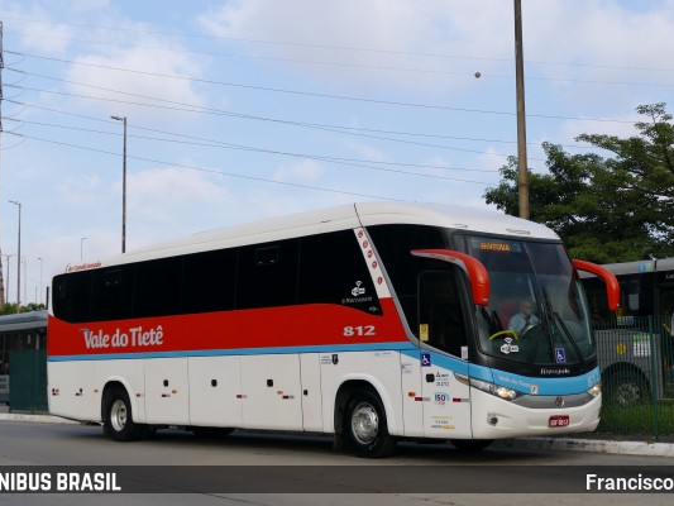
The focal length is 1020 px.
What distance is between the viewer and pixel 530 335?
13805 millimetres

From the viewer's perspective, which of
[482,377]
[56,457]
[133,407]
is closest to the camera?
[482,377]

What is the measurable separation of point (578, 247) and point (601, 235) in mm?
1450

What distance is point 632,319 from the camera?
17.4 metres

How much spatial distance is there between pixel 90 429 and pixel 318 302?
10912 mm

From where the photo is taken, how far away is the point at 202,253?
18.1 m

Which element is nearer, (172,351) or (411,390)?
(411,390)

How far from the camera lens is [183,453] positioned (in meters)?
17.1

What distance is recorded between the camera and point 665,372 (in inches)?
635

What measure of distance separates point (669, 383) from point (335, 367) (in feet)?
17.5

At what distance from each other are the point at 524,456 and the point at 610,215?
19.5m

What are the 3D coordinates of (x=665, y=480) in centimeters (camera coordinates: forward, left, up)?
(1197, -384, -265)

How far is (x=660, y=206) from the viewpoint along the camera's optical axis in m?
32.7

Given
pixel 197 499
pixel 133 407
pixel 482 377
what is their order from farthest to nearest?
1. pixel 133 407
2. pixel 482 377
3. pixel 197 499

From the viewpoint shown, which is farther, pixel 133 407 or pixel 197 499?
pixel 133 407

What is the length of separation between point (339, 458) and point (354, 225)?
3.44 metres

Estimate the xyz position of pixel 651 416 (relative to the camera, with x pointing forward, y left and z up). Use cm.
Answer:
(1644, -505, -263)

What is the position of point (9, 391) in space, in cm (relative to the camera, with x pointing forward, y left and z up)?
(3219, 1030, -436)

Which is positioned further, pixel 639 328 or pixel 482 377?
pixel 639 328

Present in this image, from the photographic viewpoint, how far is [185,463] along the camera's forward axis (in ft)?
49.8

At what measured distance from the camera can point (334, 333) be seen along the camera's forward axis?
15305mm

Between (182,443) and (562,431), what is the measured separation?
825 cm

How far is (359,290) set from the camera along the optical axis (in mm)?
14946
